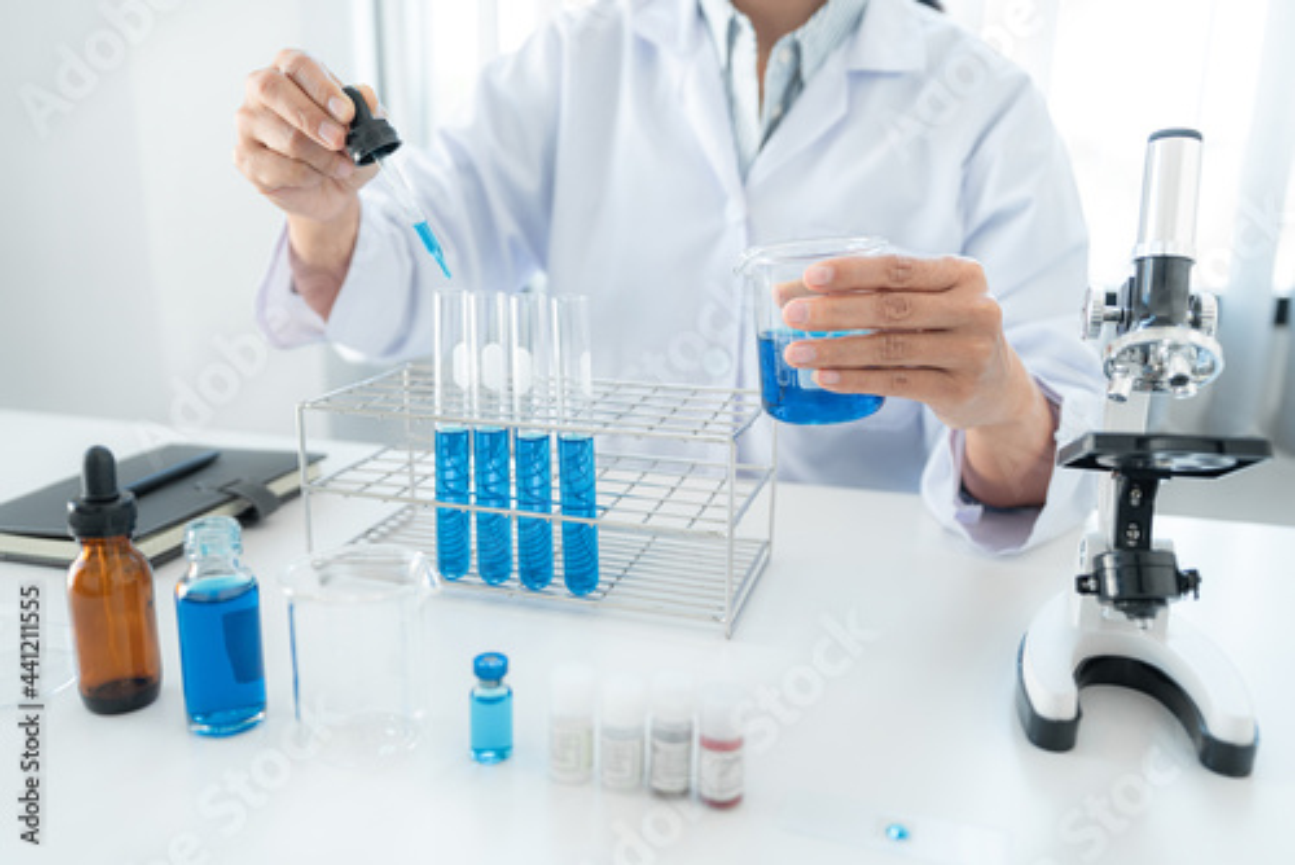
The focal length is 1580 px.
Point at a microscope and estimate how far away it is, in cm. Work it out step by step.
Position in the image: (1125, 508)
Opposite edges: (1068, 747), (1171, 130)
Size in the image = √((1171 - 1068)² + (747 - 130)²) = 626 px
Physical size ≈ 26.3 cm
Distance = focal length × physical size / size in the image = 1580 × 26.3 / 626 = 66.4 cm
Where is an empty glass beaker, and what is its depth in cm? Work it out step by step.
Position in the image: (358, 648)
Opposite edges: (358, 762), (361, 545)
Size in the image = √((361 - 358)² + (762 - 545)²) = 217 px
Physical size ≈ 9.3 cm
Distance = focal length × physical size / size in the image = 1580 × 9.3 / 217 = 67.7 cm
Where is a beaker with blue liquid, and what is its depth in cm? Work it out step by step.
Position in the image: (775, 335)
Opposite edges: (788, 244), (809, 423)
Size in the image = √((809 - 788)² + (423 - 244)²) = 180 px
Physical size ≈ 8.5 cm
Distance = focal length × physical size / size in the image = 1580 × 8.5 / 180 = 74.6 cm
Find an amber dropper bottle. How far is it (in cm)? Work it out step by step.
Position in the image: (110, 596)
Opposite edges: (97, 446), (123, 710)
Size in the image = √((123 - 97)² + (710 - 446)²) = 265 px
Physical size ≈ 11.4 cm
Distance = focal length × physical size / size in the image = 1580 × 11.4 / 265 = 68.0 cm
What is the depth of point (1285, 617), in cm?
80.2
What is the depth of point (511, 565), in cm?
80.6
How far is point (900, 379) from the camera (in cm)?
74.9
